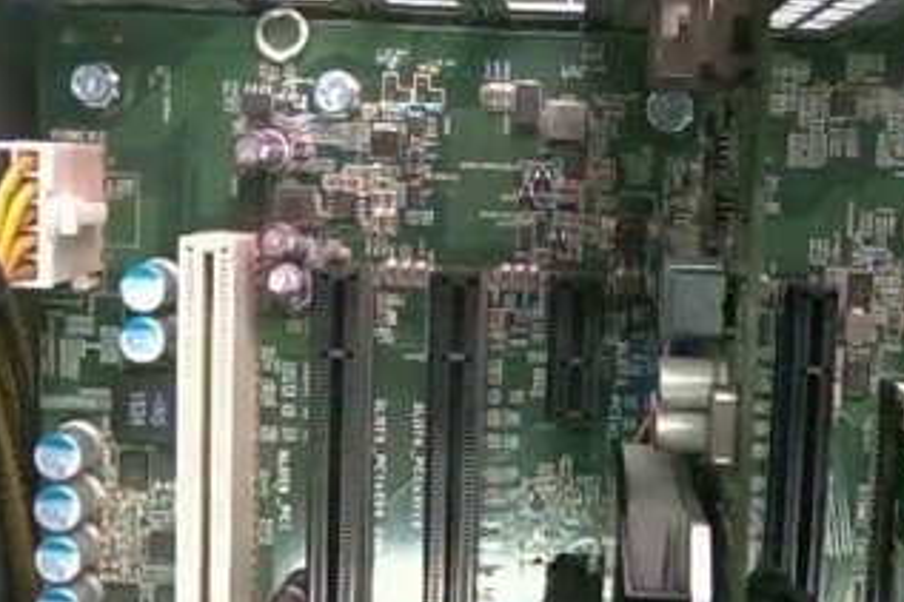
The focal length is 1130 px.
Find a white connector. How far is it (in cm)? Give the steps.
Position in the image: (215, 363)
Edges: (177, 483), (251, 484)
Apparent span = sqrt((251 - 177)^2 + (484 - 483)^2) = 74 px
Physical span ≈ 1.2 cm
Depth = focal length * physical span / apparent span = 1130 * 1.2 / 74 = 18.3 cm
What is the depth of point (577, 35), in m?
0.197
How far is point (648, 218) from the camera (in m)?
0.201
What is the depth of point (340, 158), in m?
0.198
